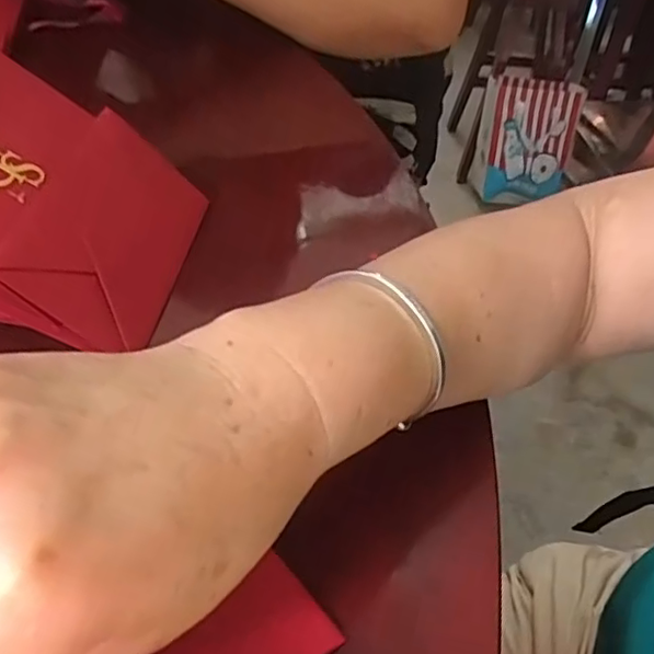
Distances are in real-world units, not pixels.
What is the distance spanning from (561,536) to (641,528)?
15.8cm

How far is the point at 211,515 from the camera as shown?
14.0 centimetres

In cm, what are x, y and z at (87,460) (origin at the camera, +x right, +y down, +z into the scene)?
(-4.7, 2.8, 13.0)

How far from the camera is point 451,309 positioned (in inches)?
8.83

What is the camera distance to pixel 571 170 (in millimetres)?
2303

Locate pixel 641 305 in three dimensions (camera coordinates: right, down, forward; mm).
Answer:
(132, -7, 261)

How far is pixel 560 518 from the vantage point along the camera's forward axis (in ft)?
4.01

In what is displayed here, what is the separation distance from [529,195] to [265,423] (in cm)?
210.9

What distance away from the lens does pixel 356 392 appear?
18.0 centimetres

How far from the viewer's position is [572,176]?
234.4cm

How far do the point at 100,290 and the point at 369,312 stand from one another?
16.0 cm

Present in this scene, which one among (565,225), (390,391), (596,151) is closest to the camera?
(390,391)

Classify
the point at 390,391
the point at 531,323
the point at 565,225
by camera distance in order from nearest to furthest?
the point at 390,391 < the point at 531,323 < the point at 565,225

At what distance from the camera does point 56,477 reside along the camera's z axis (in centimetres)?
12.5

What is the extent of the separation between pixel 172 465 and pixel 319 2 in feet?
1.66

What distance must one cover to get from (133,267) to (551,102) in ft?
6.49

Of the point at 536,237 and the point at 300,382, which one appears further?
the point at 536,237

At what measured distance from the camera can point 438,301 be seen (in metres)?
0.22

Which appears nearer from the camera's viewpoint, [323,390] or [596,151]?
[323,390]

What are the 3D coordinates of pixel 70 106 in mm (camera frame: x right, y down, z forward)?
(-132, -110, 374)

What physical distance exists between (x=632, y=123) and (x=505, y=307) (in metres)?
2.65

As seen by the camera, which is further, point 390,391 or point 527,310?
point 527,310

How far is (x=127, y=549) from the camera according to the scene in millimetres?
126
